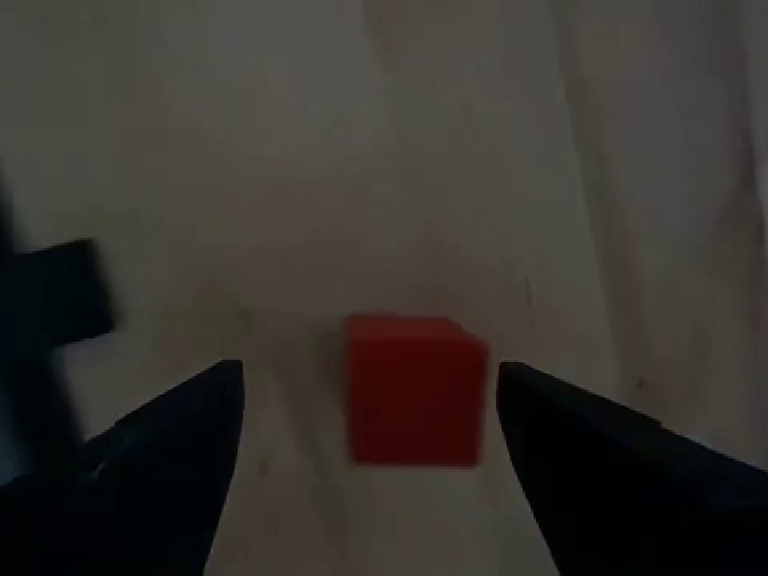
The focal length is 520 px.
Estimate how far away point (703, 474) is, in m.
0.06
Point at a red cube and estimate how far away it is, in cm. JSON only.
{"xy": [412, 389], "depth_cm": 12.1}
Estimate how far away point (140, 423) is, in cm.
7.5
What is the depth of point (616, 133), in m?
0.13
